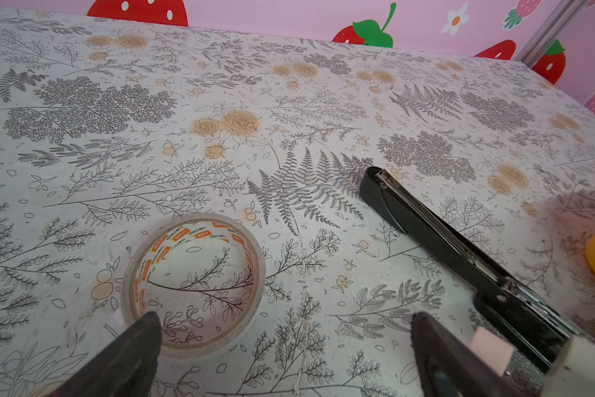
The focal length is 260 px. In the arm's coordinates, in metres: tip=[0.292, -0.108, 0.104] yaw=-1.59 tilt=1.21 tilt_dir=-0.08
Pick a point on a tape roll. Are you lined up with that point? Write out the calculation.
Tape roll: pixel (195, 275)
Going straight down, the gripper lands at: (261, 372)
Offset right in the image ≈ -0.054 m
Offset up in the image ≈ 0.056 m
Image right, in the arm's axes = (cos(yaw), sin(yaw)) = (cos(-1.59), sin(-1.59)) = (-0.019, -1.000)
Image up, in the arm's axes = (-sin(yaw), cos(yaw)) = (1.000, -0.019)
Move = offset right × image right + offset up × image up = -0.054 × (-0.019, -1.000) + 0.056 × (1.000, -0.019) = (0.057, 0.053) m
New position = tip + move = (0.292, -0.108) + (0.057, 0.053) = (0.349, -0.055) m
Distance to move = √(0.057² + 0.053²) = 0.078 m
Lined up (within 0.02 m)? 0.078 ≥ 0.02, so no
